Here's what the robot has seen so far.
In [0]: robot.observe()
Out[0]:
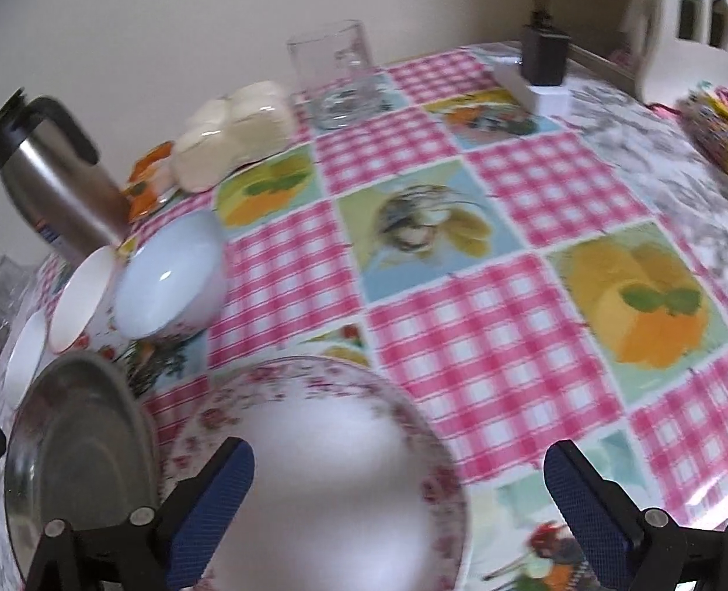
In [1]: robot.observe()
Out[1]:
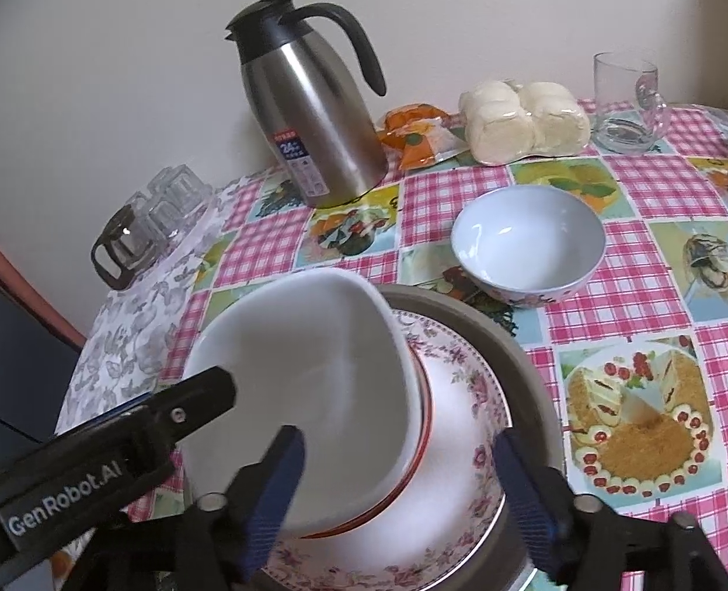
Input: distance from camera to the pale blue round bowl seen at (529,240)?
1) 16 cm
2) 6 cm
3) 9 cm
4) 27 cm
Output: 4) 27 cm
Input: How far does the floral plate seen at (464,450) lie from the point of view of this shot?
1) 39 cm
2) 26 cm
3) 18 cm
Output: 3) 18 cm
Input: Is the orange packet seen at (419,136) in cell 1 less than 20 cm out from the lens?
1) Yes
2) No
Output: 2) No
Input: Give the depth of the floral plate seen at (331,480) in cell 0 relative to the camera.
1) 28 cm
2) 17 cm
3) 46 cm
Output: 2) 17 cm
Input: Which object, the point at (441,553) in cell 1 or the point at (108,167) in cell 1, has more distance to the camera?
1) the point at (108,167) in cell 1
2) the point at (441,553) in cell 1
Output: 1) the point at (108,167) in cell 1
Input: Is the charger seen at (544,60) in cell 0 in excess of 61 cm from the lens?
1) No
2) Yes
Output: 1) No
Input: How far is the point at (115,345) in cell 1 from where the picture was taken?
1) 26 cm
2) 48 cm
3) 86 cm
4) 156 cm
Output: 2) 48 cm
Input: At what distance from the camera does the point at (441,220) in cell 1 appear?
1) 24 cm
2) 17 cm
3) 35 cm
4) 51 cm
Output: 3) 35 cm
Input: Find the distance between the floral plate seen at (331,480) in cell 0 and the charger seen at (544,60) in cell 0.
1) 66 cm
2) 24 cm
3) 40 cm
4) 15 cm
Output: 3) 40 cm
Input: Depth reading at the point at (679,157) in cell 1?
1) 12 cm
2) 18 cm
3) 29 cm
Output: 3) 29 cm
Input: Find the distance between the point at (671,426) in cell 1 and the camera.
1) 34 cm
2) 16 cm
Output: 2) 16 cm
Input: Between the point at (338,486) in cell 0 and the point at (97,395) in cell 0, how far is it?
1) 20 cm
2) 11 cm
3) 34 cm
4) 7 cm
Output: 1) 20 cm
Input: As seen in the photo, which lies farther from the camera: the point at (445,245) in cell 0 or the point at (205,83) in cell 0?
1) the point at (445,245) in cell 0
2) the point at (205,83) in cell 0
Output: 2) the point at (205,83) in cell 0
